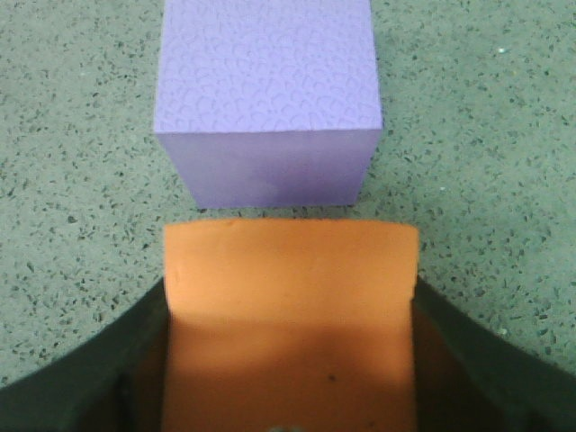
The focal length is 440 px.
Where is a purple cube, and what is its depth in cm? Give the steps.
Position in the image: (268, 119)
Edges: (157, 103), (379, 103)
Apparent size = 379 - 157 = 222 px
True size ≈ 5.9 cm
Depth = focal length × true size / apparent size = 440 × 5.9 / 222 = 11.7 cm
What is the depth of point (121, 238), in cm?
16.8
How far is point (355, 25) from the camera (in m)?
0.13
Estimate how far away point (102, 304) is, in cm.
15.9
